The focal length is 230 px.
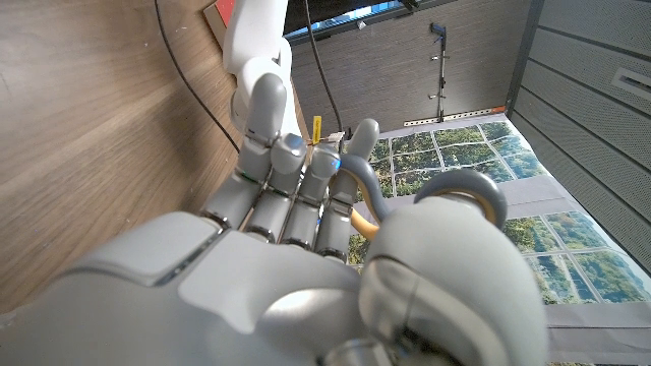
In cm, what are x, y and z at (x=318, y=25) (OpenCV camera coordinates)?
(-8.5, -116.4, 172.9)

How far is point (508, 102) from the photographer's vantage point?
6.378 feet

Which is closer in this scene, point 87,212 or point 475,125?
point 87,212

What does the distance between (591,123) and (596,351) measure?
1497mm

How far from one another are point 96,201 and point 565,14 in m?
2.309

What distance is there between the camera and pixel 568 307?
1.601 feet

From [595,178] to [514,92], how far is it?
2.925ft

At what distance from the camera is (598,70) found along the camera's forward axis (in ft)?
4.123

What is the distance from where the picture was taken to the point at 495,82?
186.5cm

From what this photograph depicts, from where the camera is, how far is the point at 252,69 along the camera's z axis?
274mm

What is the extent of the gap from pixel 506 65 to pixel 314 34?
5.009 feet

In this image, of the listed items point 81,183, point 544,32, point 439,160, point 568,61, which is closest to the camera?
point 81,183

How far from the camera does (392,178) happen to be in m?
0.948

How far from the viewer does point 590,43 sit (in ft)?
4.212

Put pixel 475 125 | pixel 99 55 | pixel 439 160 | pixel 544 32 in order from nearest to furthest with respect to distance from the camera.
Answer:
1. pixel 99 55
2. pixel 439 160
3. pixel 475 125
4. pixel 544 32

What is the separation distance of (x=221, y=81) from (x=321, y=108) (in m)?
1.757

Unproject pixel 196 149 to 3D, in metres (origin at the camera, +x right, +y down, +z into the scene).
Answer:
(-0.202, -0.057, 0.344)

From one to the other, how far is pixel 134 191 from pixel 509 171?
39.40 inches

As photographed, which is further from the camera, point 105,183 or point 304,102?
point 304,102

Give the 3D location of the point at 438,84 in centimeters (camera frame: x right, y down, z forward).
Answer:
(91.7, -82.2, 190.4)

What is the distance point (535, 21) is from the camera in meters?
1.613

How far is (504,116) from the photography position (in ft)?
3.368

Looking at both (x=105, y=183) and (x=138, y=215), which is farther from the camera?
(x=138, y=215)
